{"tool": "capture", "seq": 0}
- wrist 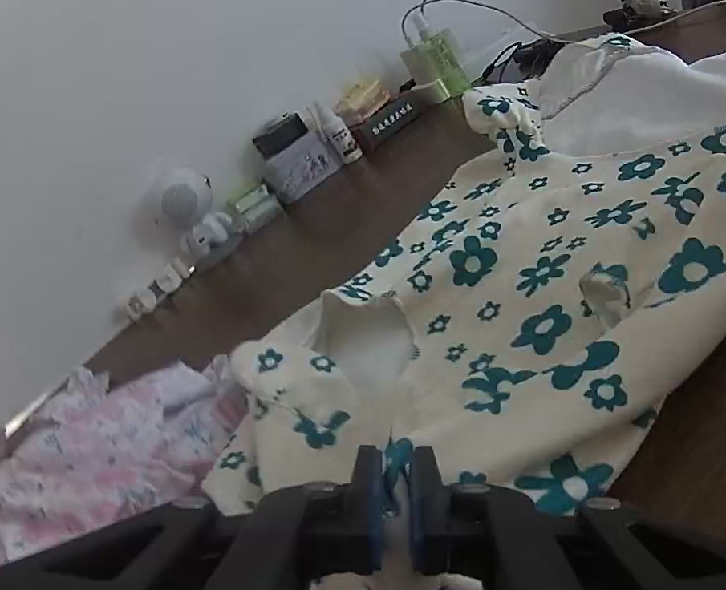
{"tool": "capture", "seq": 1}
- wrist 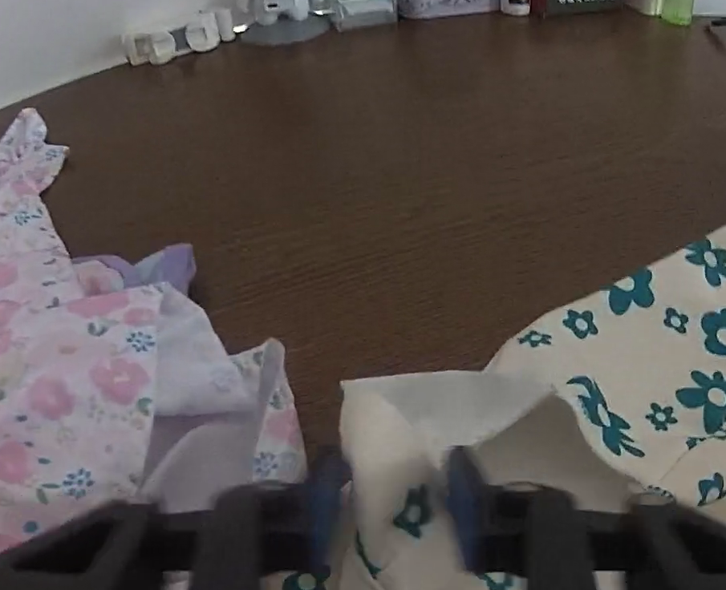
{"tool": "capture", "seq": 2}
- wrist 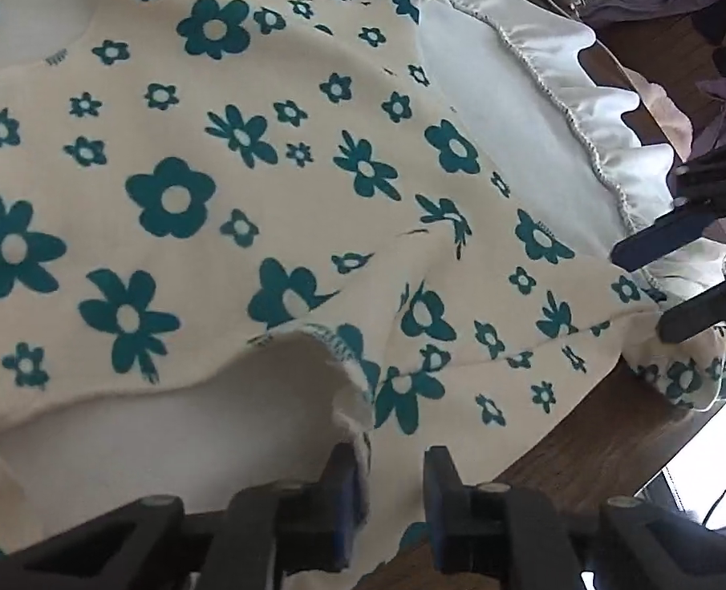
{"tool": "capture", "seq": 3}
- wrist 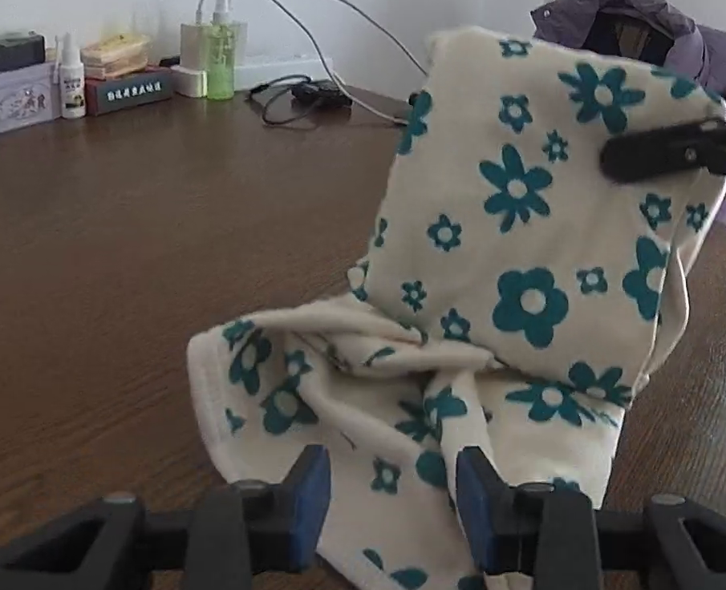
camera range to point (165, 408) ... 23.0cm
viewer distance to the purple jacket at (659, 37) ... 83.2cm
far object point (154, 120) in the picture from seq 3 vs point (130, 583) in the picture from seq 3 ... point (154, 120) in the picture from seq 3
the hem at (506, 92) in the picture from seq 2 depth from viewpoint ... 35.8cm
